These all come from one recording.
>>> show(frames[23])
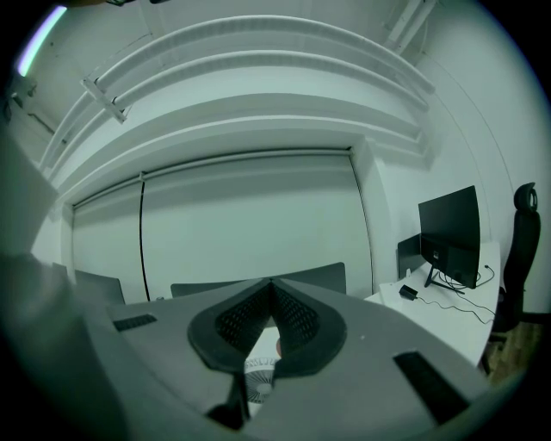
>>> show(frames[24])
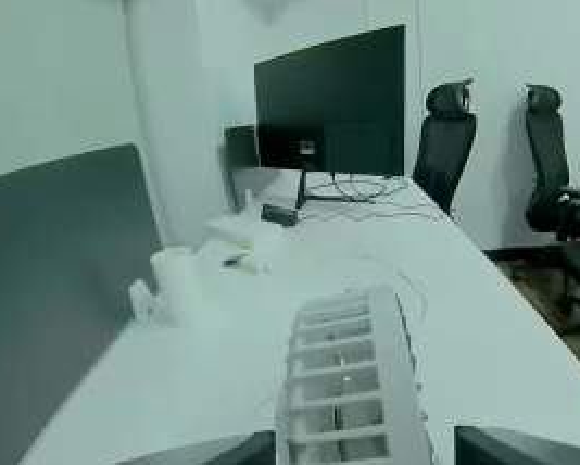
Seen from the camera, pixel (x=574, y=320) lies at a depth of 1.211 meters.
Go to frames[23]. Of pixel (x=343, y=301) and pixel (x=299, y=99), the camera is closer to pixel (x=343, y=301).
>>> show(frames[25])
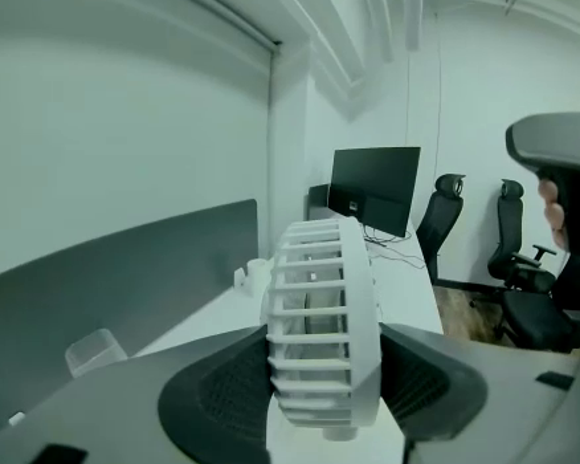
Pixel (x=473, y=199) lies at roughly 1.331 meters from the camera.
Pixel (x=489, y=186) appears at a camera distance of 1.228 meters.
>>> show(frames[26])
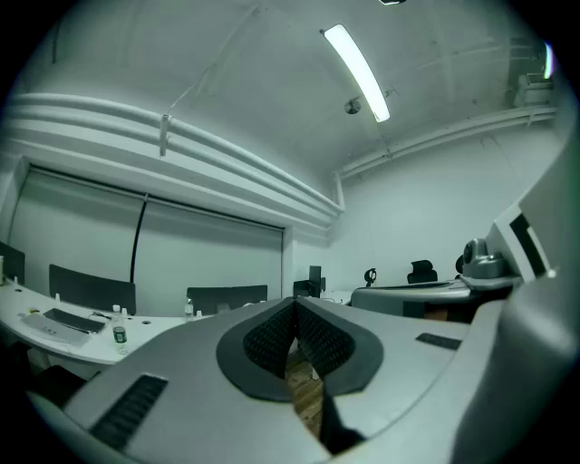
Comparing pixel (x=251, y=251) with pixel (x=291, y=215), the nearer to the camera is pixel (x=251, y=251).
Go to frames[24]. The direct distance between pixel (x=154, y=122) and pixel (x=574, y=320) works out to 1.959 meters.
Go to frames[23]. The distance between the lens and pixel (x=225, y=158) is 0.811 meters.
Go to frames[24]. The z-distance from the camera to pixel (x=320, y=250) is 0.641 meters.
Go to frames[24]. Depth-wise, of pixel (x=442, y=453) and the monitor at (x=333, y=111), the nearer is pixel (x=442, y=453).
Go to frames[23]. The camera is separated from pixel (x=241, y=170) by 0.832 meters.
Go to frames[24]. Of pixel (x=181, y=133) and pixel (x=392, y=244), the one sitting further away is pixel (x=181, y=133).
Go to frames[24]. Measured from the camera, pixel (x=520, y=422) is 0.207 meters away.
